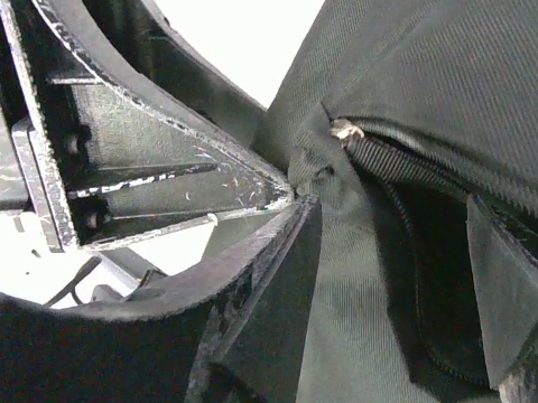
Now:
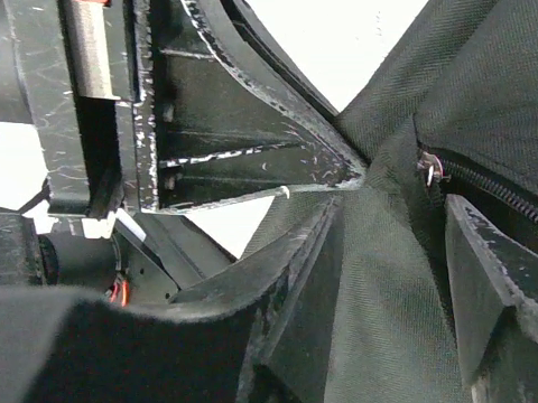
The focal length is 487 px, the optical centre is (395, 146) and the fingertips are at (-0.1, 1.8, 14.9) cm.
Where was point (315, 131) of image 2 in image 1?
[225, 149]
